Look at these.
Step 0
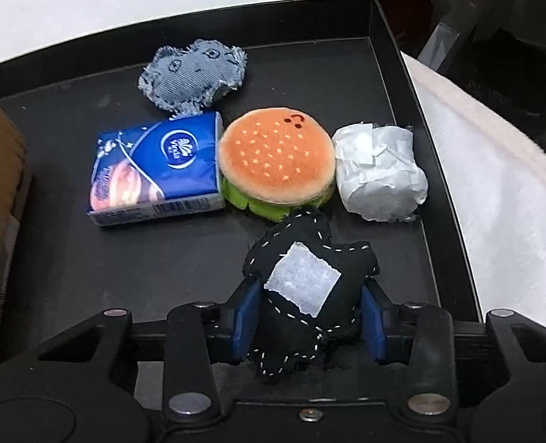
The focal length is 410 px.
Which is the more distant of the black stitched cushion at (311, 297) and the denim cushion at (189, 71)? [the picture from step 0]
denim cushion
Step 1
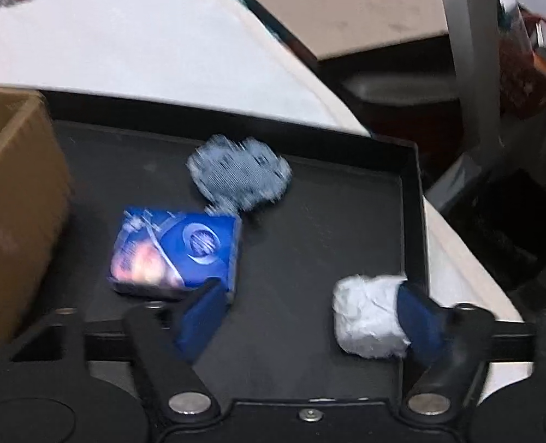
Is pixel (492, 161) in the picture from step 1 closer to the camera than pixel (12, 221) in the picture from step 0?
No.
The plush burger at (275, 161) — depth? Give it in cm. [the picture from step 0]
17.6
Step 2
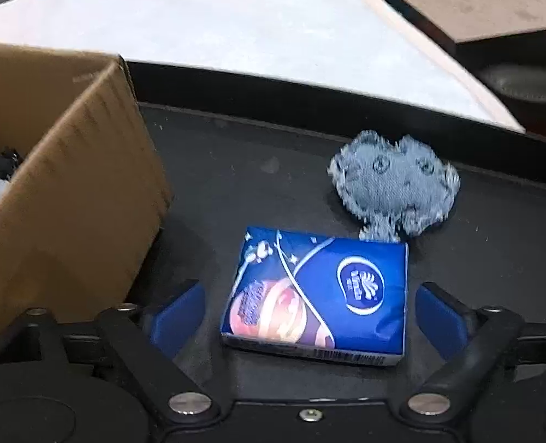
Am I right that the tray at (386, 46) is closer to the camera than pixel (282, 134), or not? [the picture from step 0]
No.
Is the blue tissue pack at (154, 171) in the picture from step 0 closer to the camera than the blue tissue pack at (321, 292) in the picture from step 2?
No.
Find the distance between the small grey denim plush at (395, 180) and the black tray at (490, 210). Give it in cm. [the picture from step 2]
6.1
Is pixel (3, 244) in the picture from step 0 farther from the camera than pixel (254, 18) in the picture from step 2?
No.
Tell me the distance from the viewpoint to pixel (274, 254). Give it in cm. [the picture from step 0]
14.2
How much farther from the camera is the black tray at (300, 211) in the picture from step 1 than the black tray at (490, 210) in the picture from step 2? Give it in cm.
7.5
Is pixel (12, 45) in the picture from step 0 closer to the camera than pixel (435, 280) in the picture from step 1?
No.
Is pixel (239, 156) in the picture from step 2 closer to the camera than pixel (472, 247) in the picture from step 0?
No.
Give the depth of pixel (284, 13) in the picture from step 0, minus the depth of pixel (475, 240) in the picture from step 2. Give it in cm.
4.9
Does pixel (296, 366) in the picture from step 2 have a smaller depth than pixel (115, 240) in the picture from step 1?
Yes.
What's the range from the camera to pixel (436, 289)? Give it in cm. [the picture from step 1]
24.0
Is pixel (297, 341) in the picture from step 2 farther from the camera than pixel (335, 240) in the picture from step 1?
No.
